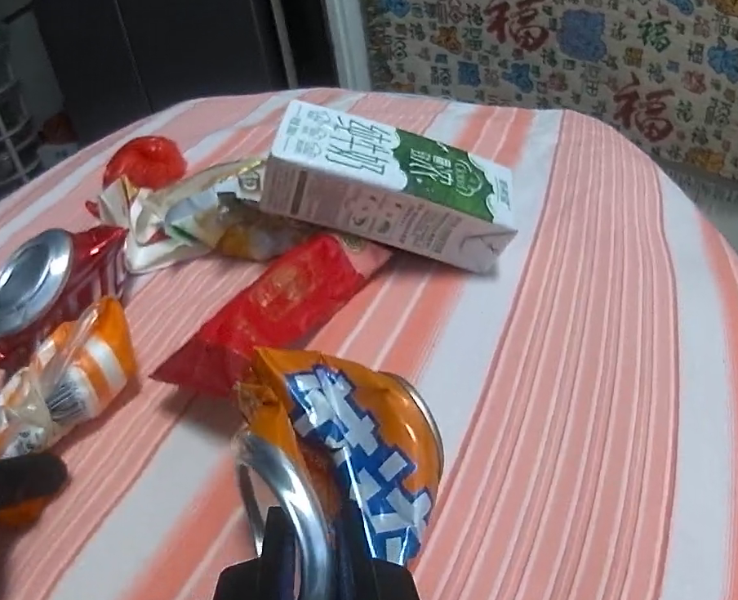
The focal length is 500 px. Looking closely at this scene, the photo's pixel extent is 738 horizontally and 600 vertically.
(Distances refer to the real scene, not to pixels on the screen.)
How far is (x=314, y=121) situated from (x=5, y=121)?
7.179 feet

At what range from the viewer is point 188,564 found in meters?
0.147

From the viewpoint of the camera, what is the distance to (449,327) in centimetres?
22.7

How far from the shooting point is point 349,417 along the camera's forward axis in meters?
0.123

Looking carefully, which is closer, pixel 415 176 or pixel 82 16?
pixel 415 176

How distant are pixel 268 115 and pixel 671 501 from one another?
0.452 meters

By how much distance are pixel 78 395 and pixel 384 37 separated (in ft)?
3.152

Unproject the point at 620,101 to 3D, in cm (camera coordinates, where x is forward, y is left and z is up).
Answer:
(80.2, -46.7, 38.1)

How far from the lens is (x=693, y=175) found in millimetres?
818

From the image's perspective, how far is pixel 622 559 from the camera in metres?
0.137

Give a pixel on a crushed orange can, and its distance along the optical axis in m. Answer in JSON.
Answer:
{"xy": [354, 458], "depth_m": 0.115}

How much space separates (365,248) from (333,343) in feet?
0.159

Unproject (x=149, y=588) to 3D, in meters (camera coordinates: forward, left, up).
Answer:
(0.139, 0.074, -0.096)

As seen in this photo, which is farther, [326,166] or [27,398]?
[326,166]

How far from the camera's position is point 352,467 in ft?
0.372

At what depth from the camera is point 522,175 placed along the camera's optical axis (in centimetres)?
33.6

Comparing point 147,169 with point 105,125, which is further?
point 105,125

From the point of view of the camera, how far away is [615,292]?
0.777 ft
